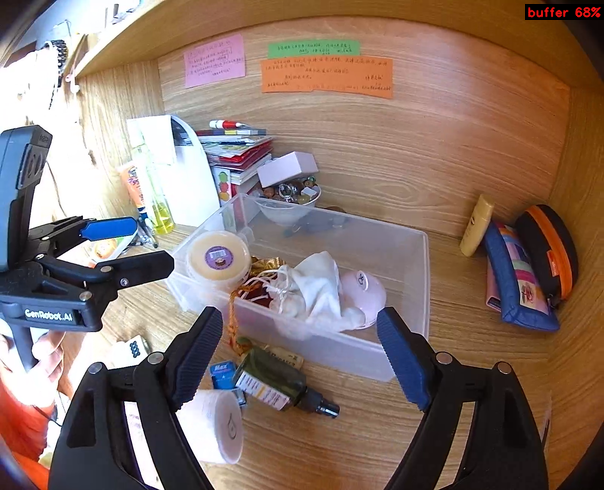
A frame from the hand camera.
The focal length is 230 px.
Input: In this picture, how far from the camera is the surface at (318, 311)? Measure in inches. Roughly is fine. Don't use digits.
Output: seven inches
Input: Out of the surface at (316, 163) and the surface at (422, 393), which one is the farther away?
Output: the surface at (316, 163)
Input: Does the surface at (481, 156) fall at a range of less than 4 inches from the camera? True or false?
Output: false
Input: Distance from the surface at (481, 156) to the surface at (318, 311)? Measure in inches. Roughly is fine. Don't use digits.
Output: thirteen inches
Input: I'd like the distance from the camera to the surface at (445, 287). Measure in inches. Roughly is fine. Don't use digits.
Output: eleven inches
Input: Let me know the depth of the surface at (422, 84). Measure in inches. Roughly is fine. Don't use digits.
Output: nine inches
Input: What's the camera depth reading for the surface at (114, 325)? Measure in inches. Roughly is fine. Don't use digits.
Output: nine inches
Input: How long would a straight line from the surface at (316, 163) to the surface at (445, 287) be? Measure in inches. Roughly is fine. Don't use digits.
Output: eleven inches
